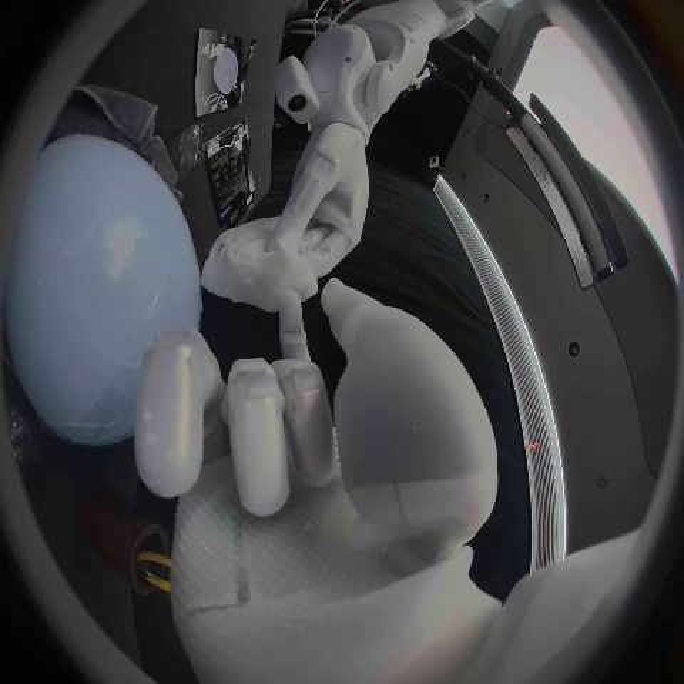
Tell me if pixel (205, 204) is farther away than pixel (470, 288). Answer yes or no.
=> No
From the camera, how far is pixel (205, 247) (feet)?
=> Close to 1.1 feet.
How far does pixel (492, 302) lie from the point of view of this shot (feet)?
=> It's roughly 4.4 feet from the lens.
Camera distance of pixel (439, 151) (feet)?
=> Maybe 6.8 feet.
